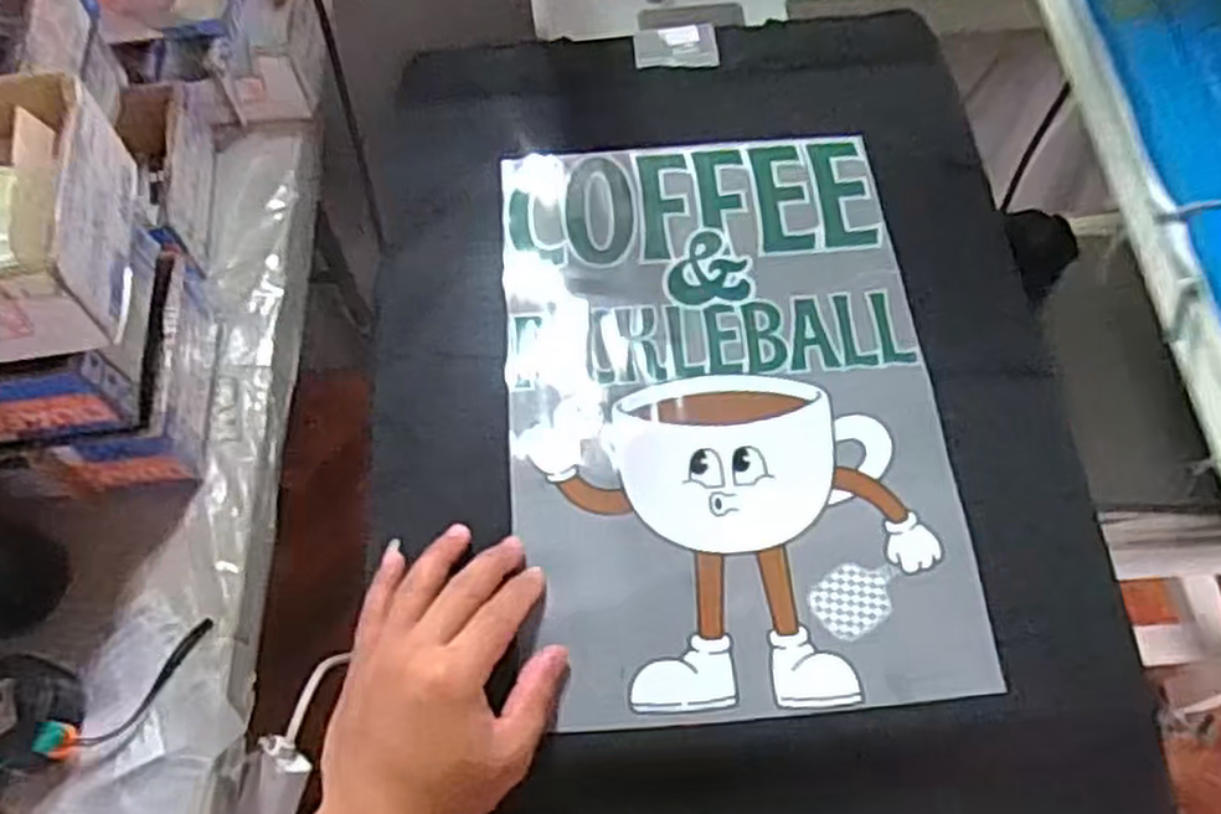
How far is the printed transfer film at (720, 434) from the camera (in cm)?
56.4
